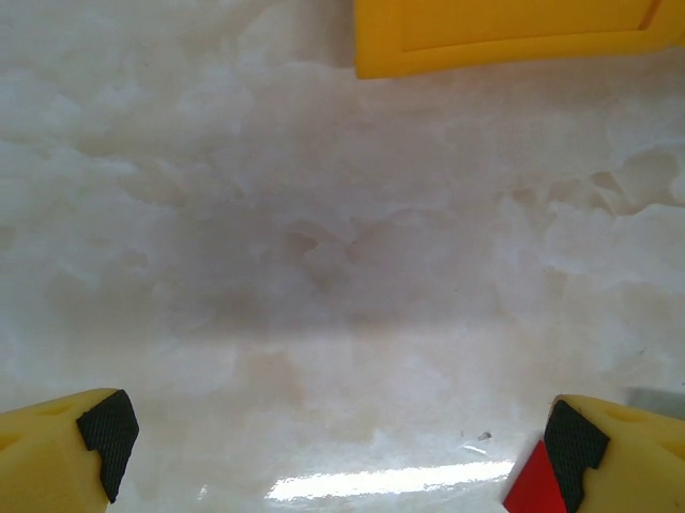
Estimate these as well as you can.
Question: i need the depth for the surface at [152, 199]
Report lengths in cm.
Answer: 17.2cm

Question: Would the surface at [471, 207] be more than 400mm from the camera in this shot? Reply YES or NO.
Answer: NO

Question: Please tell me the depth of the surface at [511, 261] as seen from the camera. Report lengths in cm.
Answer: 17.8cm

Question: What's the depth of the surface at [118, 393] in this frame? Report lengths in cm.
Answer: 8.9cm

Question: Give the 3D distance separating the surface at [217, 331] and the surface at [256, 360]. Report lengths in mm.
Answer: 20mm

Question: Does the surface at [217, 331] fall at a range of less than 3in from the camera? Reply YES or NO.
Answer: NO

